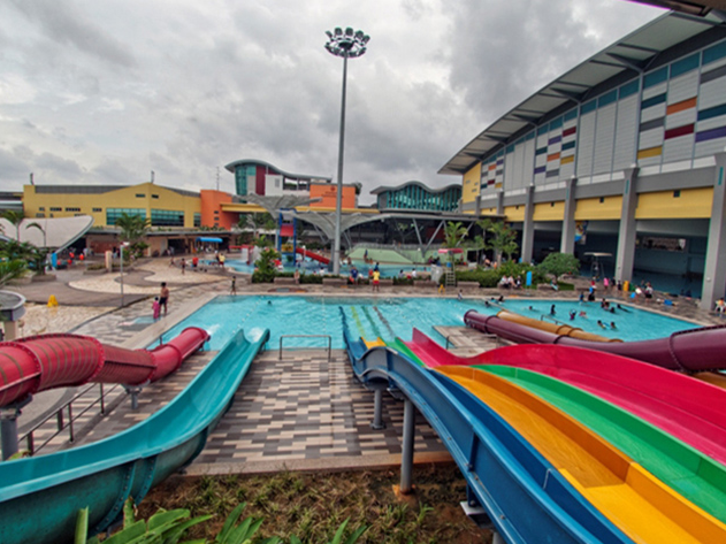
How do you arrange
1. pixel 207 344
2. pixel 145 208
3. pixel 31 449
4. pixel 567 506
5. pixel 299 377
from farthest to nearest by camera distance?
pixel 145 208 → pixel 207 344 → pixel 299 377 → pixel 31 449 → pixel 567 506

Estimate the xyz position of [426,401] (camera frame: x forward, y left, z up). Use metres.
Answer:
(4.80, -0.81, -1.66)

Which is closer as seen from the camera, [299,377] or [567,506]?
[567,506]

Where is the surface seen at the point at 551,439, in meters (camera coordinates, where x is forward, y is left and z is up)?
(3.76, -1.91, -1.70)

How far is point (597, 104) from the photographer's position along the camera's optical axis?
28460mm

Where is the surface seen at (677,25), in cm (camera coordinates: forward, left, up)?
(2013, -1726, 1350)

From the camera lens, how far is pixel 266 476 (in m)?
5.40

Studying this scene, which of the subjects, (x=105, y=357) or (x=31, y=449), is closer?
(x=31, y=449)

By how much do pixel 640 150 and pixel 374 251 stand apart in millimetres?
23316

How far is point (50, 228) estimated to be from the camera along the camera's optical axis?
1189 inches

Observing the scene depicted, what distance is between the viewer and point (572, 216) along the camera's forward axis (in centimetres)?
3101

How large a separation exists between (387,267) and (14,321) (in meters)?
29.1

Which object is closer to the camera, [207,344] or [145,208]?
[207,344]

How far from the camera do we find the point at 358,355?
375 inches

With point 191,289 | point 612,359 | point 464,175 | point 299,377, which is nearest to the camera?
point 612,359

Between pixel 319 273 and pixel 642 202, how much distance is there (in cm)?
2196

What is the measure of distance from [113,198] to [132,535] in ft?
170

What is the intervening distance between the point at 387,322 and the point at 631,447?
12854mm

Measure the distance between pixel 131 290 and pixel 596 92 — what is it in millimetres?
34774

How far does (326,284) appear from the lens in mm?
23088

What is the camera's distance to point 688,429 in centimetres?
437

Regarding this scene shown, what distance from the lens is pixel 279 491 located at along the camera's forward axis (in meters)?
5.08

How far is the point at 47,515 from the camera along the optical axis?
122 inches
